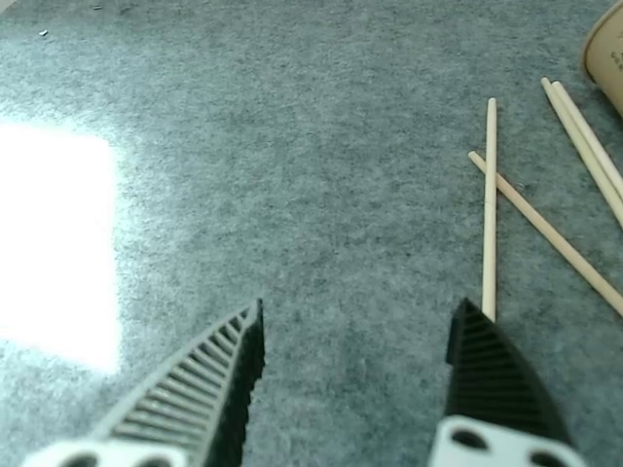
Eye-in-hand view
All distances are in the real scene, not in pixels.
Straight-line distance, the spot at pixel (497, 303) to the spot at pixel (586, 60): 16.6 cm.
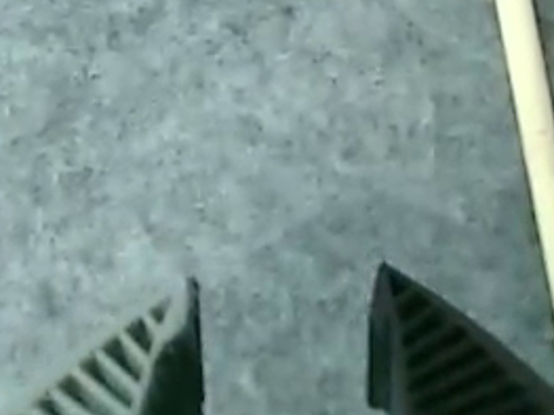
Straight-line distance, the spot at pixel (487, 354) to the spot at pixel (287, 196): 5.2 cm.
